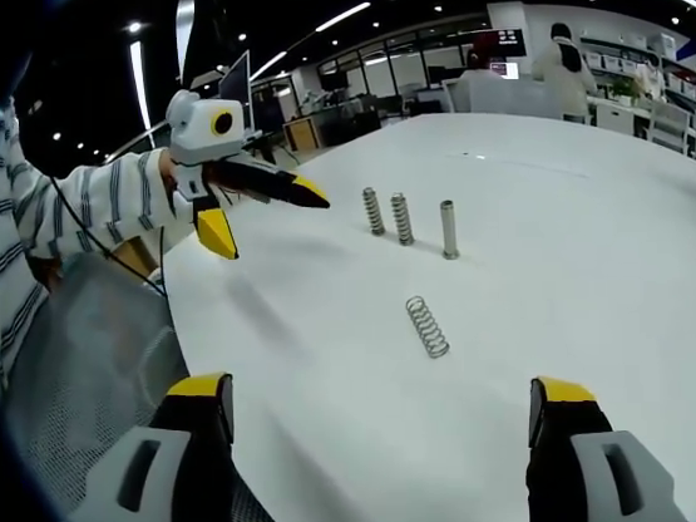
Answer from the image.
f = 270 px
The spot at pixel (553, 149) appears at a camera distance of 42cm.
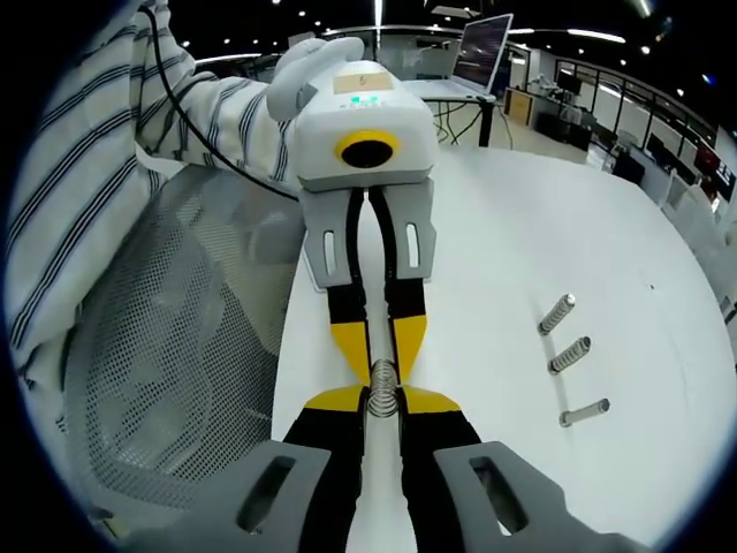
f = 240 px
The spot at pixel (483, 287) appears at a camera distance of 25cm.
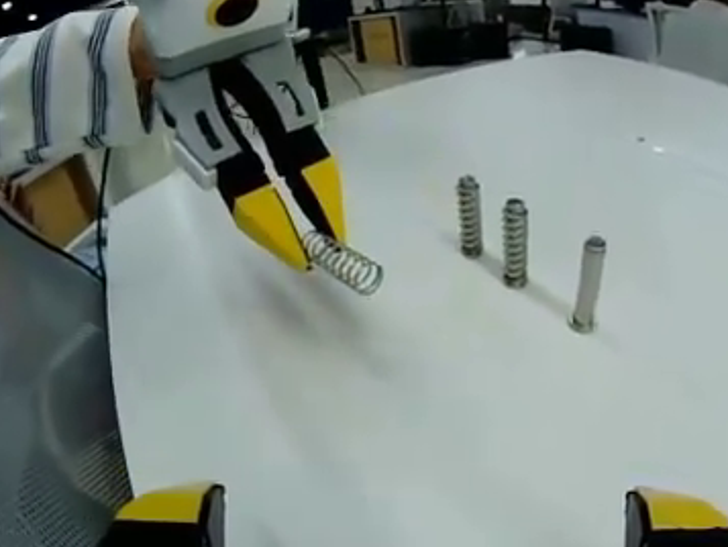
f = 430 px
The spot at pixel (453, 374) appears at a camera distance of 22cm.
